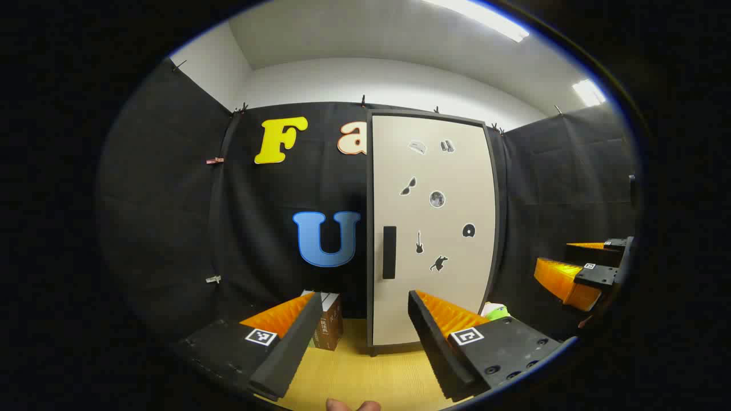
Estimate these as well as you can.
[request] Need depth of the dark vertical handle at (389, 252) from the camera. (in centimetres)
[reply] 41.6 centimetres or so.
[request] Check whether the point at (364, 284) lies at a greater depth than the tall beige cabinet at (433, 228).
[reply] yep
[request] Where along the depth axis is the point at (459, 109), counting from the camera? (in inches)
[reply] Roughly 38.3 inches from the viewpoint.
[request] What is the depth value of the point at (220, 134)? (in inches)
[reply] Close to 28.2 inches.
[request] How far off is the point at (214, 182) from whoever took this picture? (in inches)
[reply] About 28.1 inches from the camera.
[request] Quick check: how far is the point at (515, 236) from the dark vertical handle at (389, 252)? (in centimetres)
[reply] They're about 94.8 centimetres apart.
